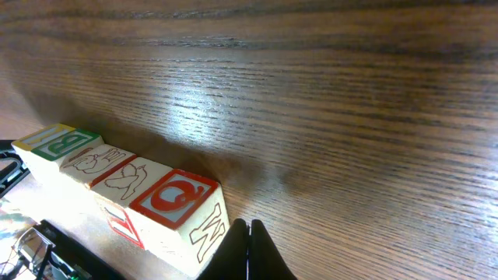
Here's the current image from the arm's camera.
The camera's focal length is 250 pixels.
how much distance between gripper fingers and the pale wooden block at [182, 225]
2.4 cm.
